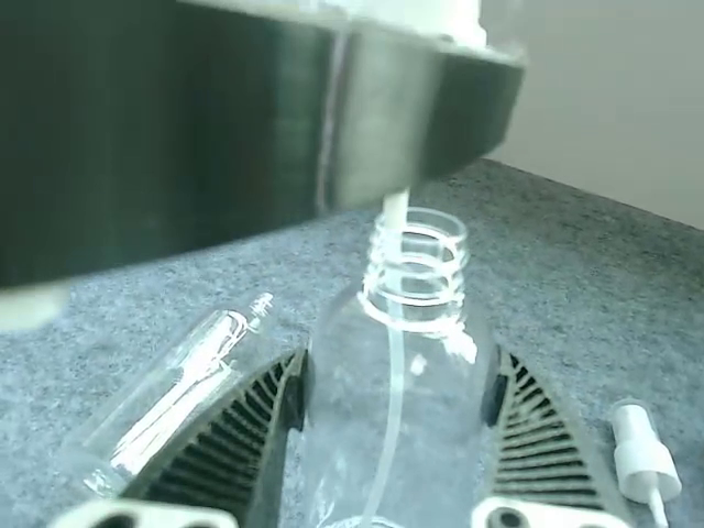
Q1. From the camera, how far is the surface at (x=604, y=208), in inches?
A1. About 16.1 in.

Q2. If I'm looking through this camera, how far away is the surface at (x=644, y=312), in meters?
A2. About 0.307 m.

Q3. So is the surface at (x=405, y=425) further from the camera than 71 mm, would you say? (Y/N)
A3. Y.

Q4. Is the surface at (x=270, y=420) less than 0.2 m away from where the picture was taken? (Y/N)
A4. Y.

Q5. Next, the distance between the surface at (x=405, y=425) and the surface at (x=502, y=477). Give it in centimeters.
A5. About 2.8 cm.

